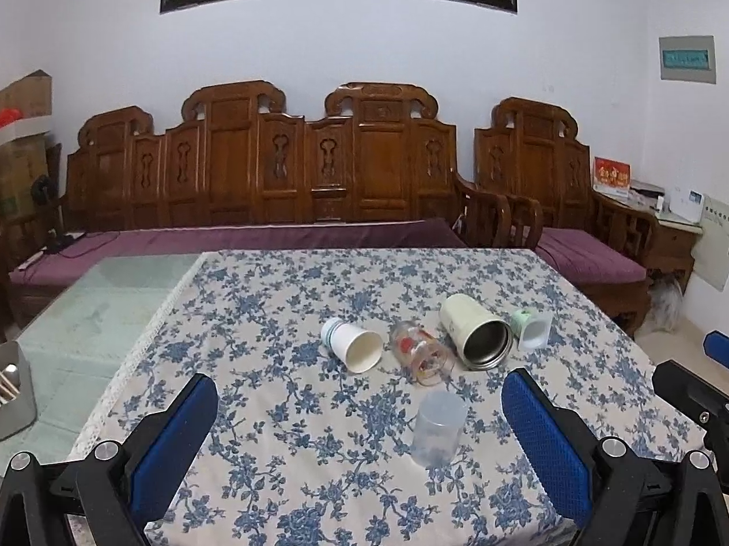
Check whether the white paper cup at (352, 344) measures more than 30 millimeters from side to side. Yes.
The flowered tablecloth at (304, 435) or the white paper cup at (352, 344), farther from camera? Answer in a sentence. Between the flowered tablecloth at (304, 435) and the white paper cup at (352, 344), the object deeper in the scene is the white paper cup.
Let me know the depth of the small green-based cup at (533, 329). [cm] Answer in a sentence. The camera sees the small green-based cup at (533, 329) at a depth of 57 centimeters.
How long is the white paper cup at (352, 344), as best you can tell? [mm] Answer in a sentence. The actual length of the white paper cup at (352, 344) is close to 103 millimeters.
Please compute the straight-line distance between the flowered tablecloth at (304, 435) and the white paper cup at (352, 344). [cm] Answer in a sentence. The segment joining the flowered tablecloth at (304, 435) and the white paper cup at (352, 344) has a length of 15 centimeters.
